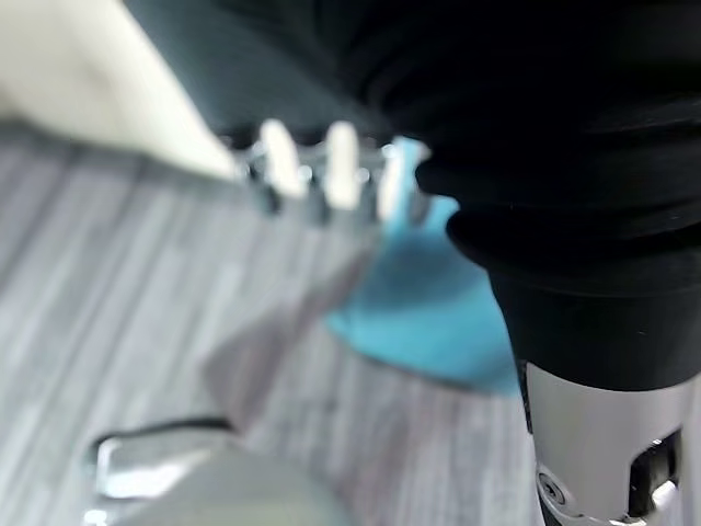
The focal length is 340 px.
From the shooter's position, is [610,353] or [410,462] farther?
[410,462]

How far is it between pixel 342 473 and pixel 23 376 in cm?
54.2

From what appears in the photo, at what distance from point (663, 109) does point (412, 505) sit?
23.83 inches

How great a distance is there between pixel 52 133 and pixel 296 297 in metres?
0.630

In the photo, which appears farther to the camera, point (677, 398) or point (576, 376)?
point (677, 398)

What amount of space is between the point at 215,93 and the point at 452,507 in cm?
63.0

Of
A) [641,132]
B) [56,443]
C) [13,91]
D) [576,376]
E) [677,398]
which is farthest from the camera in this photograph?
[13,91]

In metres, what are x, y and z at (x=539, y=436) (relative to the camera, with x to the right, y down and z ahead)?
(0.073, 0.062, 0.139)

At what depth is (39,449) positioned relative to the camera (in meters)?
0.522

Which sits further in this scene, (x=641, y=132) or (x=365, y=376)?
(x=365, y=376)

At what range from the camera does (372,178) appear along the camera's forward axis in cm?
17.7

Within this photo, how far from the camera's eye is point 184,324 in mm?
611

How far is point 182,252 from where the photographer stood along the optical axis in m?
0.658

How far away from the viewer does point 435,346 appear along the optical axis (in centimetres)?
58.5

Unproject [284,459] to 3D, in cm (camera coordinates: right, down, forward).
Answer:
(-11.8, 28.3, 54.9)

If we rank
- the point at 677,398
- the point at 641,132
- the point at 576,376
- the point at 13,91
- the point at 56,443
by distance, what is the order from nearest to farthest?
the point at 641,132, the point at 576,376, the point at 677,398, the point at 56,443, the point at 13,91

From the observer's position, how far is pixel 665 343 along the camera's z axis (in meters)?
0.127

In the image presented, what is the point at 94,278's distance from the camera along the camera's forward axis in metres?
0.625

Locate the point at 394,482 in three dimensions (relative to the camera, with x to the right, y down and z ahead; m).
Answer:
(0.058, 0.319, 0.549)

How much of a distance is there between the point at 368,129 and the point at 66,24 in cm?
66.6

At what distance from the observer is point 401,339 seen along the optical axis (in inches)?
23.46

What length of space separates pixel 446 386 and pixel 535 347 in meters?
0.520

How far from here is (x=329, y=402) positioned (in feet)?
1.914
